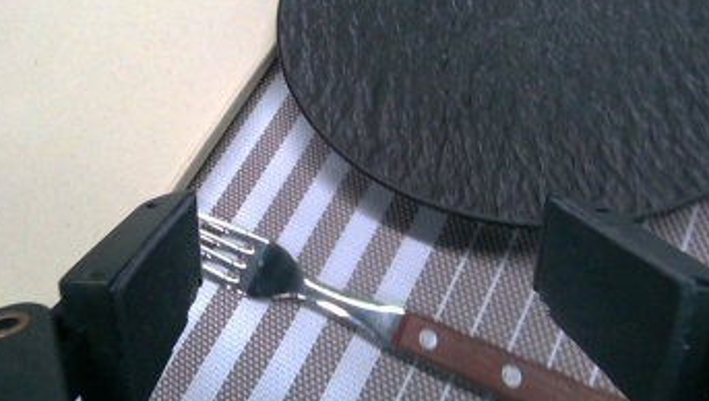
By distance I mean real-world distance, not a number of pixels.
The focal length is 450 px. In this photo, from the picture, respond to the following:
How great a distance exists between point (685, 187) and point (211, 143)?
176 mm

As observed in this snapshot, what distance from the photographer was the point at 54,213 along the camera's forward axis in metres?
0.202

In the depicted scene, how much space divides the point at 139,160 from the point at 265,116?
6.4cm

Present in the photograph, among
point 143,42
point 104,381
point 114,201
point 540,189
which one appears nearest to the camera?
point 104,381

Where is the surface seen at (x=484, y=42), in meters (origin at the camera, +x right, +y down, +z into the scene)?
(0.056, -0.068, 0.195)

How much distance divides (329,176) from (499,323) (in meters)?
0.087

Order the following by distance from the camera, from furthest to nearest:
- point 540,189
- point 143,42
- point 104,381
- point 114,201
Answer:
point 143,42
point 114,201
point 540,189
point 104,381

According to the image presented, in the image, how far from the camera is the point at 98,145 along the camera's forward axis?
21.4 cm

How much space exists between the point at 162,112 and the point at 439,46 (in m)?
0.136

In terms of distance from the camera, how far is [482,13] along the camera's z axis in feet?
0.661

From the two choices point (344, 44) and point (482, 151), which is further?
point (344, 44)

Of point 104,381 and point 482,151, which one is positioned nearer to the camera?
point 104,381

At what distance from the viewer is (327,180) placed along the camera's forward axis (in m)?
0.192

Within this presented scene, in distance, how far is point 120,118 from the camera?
0.218 m

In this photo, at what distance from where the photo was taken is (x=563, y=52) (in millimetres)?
189

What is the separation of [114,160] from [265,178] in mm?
78

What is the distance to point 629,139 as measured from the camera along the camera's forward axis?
0.543ft

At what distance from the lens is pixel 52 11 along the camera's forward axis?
0.842 ft

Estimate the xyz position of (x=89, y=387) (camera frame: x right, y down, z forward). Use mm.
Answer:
(-40, 28, 66)

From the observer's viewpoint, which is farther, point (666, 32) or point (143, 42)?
point (143, 42)

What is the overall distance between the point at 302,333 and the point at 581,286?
0.109 meters

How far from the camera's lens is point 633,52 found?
0.183 m

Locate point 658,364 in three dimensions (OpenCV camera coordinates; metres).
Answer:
(0.045, 0.024, 0.070)
